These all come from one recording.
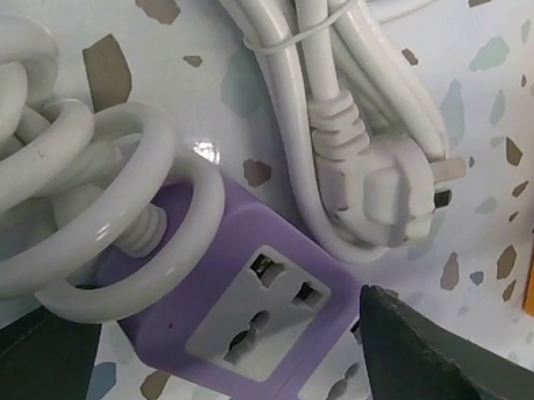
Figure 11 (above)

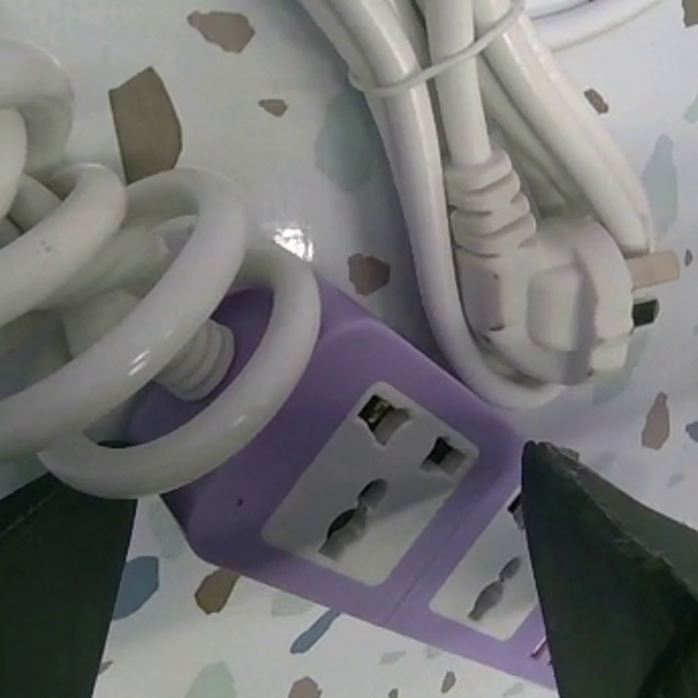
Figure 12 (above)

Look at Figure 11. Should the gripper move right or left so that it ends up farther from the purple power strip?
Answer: right
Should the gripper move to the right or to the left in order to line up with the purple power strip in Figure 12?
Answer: left
